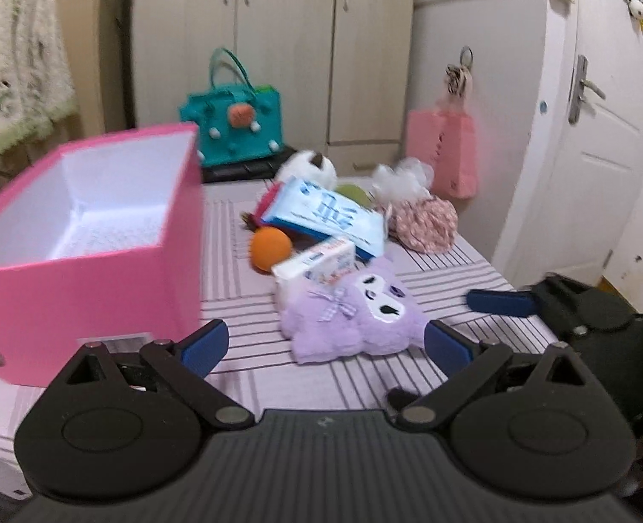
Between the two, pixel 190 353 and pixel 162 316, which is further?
pixel 162 316

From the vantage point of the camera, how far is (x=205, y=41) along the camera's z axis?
803 mm

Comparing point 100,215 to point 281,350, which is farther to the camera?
point 100,215

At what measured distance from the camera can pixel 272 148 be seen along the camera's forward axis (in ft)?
3.051

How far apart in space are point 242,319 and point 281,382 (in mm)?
67

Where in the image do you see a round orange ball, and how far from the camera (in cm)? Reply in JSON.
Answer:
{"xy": [270, 248], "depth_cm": 28.3}

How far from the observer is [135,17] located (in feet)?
2.135

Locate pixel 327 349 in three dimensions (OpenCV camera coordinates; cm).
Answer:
(0.4, 5.8, 20.5)

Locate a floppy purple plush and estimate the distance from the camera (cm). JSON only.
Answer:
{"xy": [354, 313], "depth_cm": 21.6}

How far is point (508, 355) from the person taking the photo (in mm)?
81

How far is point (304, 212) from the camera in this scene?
0.313 meters

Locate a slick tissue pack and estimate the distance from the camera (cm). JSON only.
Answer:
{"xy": [327, 213], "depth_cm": 32.7}

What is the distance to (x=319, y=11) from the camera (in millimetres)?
864

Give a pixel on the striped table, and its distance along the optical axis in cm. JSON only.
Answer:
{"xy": [243, 297], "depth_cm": 27.0}

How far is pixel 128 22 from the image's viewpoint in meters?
0.704

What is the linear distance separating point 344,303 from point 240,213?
0.227m

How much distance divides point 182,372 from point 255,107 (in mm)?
904

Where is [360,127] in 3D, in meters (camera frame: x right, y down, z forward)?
(0.160, -0.542, 1.205)

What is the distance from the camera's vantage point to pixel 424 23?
975 millimetres

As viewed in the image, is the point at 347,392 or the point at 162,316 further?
the point at 347,392

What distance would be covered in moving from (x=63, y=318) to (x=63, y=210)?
291mm
